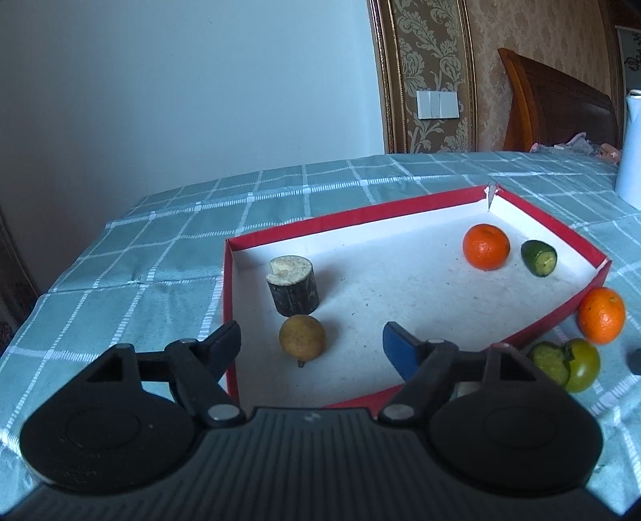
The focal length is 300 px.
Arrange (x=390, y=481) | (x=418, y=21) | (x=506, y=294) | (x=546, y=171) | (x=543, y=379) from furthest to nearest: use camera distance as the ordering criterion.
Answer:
(x=418, y=21) → (x=546, y=171) → (x=506, y=294) → (x=543, y=379) → (x=390, y=481)

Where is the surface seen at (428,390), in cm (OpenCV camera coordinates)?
(3.1, 3.6, 6.8)

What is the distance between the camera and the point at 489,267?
0.742 feet

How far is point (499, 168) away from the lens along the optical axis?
489 millimetres

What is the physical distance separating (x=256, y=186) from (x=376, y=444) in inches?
20.10

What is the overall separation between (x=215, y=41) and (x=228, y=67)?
0.088 m

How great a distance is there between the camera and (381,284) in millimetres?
238

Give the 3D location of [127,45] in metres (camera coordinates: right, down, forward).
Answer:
(-0.481, -0.546, 0.525)

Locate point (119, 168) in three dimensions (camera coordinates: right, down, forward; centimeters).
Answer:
(-52.5, -23.2, 66.8)

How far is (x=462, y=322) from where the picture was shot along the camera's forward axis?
18.9 centimetres

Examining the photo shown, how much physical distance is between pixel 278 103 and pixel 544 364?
804mm

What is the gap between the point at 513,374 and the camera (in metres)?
0.074

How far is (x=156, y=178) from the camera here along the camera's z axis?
718 millimetres

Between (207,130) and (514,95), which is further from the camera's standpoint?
(514,95)

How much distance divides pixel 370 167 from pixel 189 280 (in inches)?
15.53

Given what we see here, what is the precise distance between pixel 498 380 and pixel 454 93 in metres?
0.999

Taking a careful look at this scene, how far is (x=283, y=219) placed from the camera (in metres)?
0.381

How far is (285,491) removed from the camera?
0.125 feet

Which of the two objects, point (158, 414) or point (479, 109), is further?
point (479, 109)

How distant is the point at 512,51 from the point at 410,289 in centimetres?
127.8

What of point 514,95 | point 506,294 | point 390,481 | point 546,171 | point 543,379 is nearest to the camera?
point 390,481

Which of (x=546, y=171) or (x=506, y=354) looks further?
(x=546, y=171)

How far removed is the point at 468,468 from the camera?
0.126 feet
